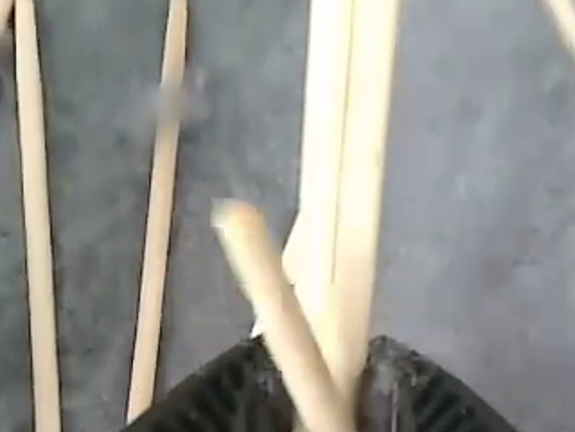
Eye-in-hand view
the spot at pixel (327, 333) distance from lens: 12.7 centimetres
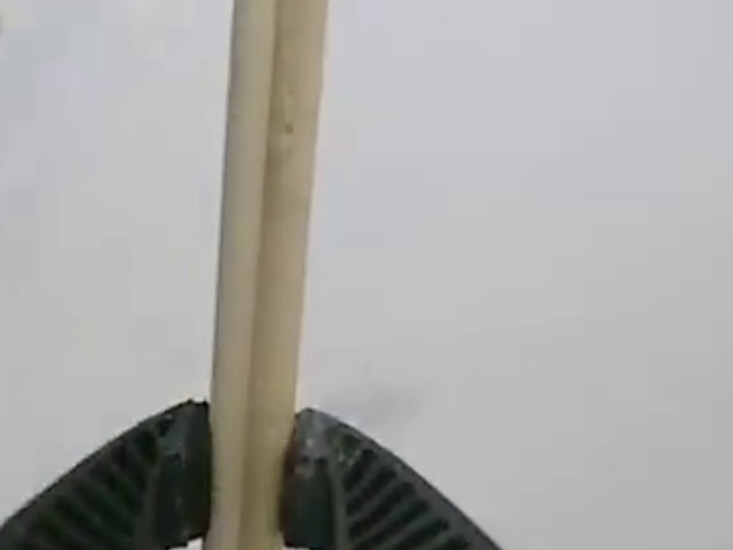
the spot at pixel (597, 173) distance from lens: 37.2 centimetres
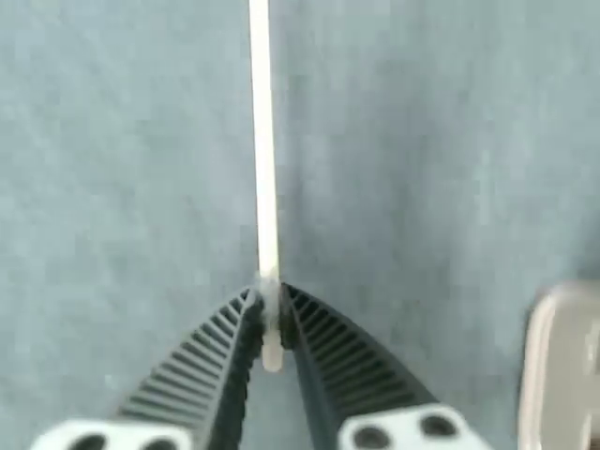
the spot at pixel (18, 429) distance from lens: 13.7 centimetres
